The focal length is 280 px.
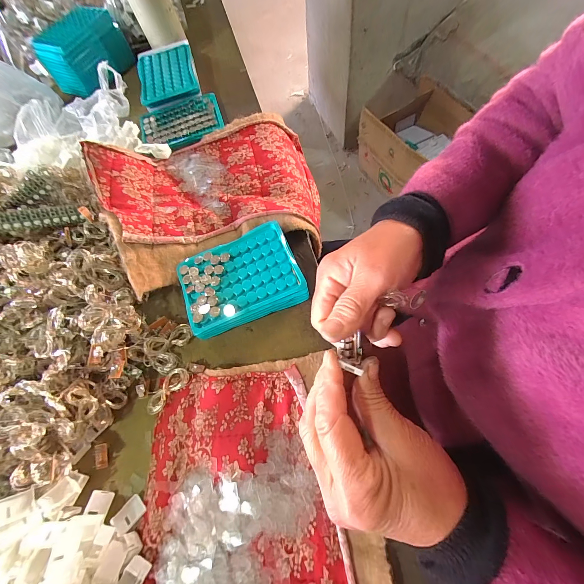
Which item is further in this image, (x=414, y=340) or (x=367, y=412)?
(x=414, y=340)

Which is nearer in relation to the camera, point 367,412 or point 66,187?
point 367,412

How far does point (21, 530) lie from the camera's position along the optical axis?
0.778 feet

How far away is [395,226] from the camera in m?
0.224

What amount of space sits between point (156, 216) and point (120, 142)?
0.560ft

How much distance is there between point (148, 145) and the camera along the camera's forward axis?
0.442 meters

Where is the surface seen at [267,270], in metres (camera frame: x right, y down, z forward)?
(-0.028, -0.024, 0.320)

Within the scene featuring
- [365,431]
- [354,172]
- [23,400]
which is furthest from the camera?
[354,172]

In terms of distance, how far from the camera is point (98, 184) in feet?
1.202

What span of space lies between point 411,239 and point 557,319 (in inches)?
4.06

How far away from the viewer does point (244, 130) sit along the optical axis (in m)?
0.430

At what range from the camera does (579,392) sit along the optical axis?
150mm

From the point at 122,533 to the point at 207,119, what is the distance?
53.0cm

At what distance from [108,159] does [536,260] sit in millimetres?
480

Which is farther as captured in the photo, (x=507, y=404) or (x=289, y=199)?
(x=289, y=199)

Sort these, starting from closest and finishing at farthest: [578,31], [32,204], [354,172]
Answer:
1. [578,31]
2. [32,204]
3. [354,172]

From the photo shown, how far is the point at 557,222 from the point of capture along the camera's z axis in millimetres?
205

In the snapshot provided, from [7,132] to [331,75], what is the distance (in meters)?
1.014

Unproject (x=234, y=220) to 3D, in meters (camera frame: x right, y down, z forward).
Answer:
(-0.073, -0.091, 0.361)

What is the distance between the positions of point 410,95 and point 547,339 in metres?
1.183

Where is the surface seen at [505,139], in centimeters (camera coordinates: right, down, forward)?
(19.0, -13.6, 25.3)

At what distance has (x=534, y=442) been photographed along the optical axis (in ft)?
0.607

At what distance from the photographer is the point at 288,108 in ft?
4.831
